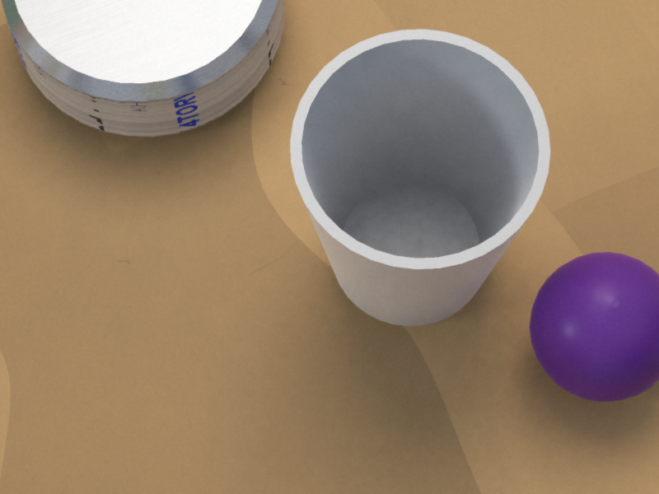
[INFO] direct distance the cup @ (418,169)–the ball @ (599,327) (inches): 3.2
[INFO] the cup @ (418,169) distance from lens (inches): 22.3
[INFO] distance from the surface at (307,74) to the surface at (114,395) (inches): 4.7
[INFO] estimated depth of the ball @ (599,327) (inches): 20.4
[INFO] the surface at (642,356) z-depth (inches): 20.5
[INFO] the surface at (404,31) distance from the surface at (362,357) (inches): 4.2
